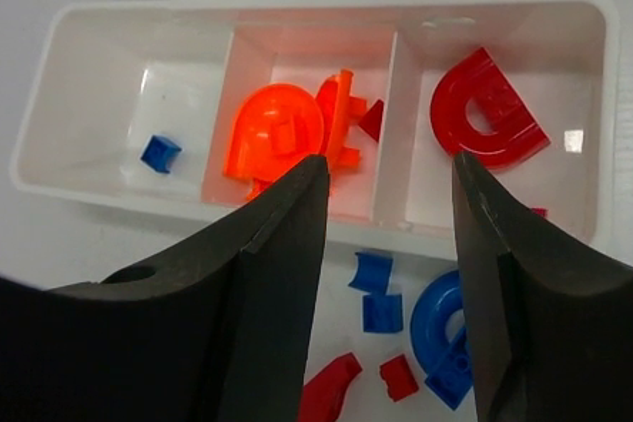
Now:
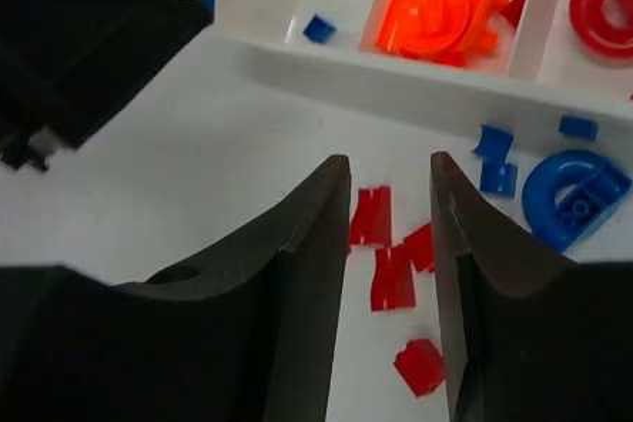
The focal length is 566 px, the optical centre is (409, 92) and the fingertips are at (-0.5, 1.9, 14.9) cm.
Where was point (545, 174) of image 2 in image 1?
[431, 305]
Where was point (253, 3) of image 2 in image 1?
[73, 132]
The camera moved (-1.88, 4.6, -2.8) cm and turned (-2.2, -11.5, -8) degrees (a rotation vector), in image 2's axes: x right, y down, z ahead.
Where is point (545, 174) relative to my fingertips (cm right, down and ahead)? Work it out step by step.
In image 1: (431, 305)
Lens distortion: small
With the camera's turn undone = (431, 305) rotated by (2.2, 11.5, 8) degrees = (517, 294)
Shift in y = 294 − 174 = 120 px
Pixels from centre = 294 − 92 = 202 px
Depth = (focal length × move down − pixels from centre × move ahead) ÷ shift = (566 × 4.6 − 202 × (-2.8)) ÷ 120 = (2603.6 − (-565.6)) ÷ 120 = 3169.2 ÷ 120 = 26.4 cm
Right of the camera = (x − centre x) × depth ÷ focal length = (545 − 409) × 26.4 ÷ 566 = 6.3 cm
Down from the camera = (y − centre y) × depth ÷ focal length = (174 − 92) × 26.4 ÷ 566 = 3.8 cm
Offset = (right, down, depth) − fingertips = (6.3, 3.8, 26.4) − (-0.5, 1.9, 14.9) = (6.8, 1.9, 11.5) cm
Between the fingers? no
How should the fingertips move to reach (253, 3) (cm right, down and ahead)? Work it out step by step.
In image 1: (73, 132)
Lens distortion: small
With the camera's turn undone = (73, 132) rotated by (2.2, 11.5, 8) degrees = (211, 72)
Shift in y = 72 − 3 = 69 px
Pixels from centre = 72 − 92 = -20 px
Depth = (focal length × move down − pixels from centre × move ahead) ÷ shift = (566 × 4.6 − (-20) × (-2.8)) ÷ 69 = (2603.6 − 56) ÷ 69 = 2547.6 ÷ 69 = 36.9 cm
Right of the camera = (x − centre x) × depth ÷ focal length = (253 − 409) × 36.9 ÷ 566 = -10.2 cm
Down from the camera = (y − centre y) × depth ÷ focal length = (3 − 92) × 36.9 ÷ 566 = -5.8 cm
Offset = (right, down, depth) − fingertips = (-10.2, -5.8, 36.9) − (-0.5, 1.9, 14.9) = (-9.7, -7.7, 22.0) cm
Between the fingers? no
